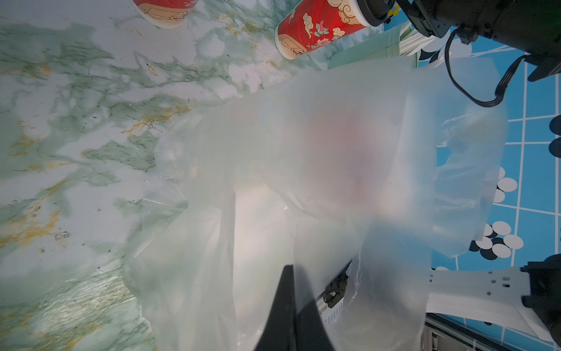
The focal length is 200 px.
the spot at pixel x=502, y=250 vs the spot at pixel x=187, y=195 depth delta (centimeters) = 27.8
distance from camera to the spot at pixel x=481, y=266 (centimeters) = 57.3
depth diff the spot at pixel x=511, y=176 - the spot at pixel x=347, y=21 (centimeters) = 25.3
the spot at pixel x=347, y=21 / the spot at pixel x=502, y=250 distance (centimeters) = 70.3
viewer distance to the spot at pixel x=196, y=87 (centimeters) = 26.6
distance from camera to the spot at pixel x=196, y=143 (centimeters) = 26.7
